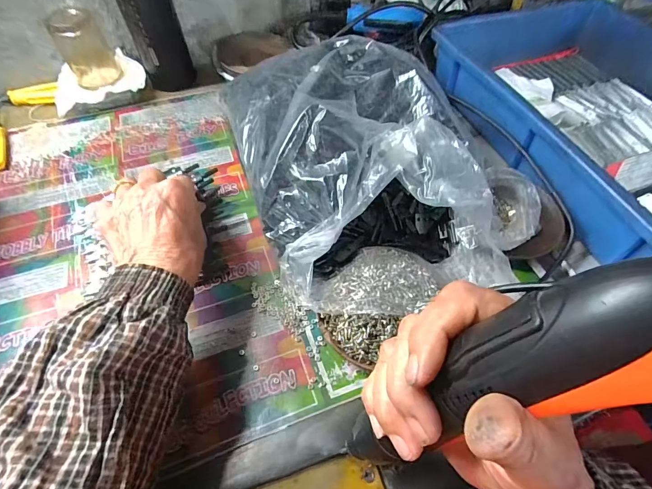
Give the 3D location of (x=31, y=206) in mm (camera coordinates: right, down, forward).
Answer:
(-324, -41, 390)

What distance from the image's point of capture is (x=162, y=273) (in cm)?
23.9

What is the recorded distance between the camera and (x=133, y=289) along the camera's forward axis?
228mm

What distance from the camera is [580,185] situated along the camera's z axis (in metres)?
0.34

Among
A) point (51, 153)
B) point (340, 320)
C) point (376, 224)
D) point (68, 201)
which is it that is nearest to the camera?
point (340, 320)

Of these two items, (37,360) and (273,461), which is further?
(273,461)

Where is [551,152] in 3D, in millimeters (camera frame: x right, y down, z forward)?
(231, -94, 364)

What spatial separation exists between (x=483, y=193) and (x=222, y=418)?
25.7 cm

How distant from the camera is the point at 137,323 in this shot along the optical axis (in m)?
0.21

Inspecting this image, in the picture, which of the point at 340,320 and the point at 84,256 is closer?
the point at 340,320

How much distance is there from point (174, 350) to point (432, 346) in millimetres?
161

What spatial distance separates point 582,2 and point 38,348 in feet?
2.52

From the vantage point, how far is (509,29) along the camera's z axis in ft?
1.73

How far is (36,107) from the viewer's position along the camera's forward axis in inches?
19.00

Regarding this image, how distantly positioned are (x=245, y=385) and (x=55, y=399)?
0.427ft

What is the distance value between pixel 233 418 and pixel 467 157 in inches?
10.44

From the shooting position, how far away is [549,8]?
535 millimetres

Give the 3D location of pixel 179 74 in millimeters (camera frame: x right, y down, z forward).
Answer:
(-209, -243, 507)

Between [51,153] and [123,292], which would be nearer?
[123,292]

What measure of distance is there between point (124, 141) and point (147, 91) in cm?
10.1

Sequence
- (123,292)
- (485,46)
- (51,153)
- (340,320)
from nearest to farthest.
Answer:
(123,292) → (340,320) → (51,153) → (485,46)

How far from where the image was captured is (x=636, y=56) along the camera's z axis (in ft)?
1.76

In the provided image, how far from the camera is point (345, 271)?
0.32m
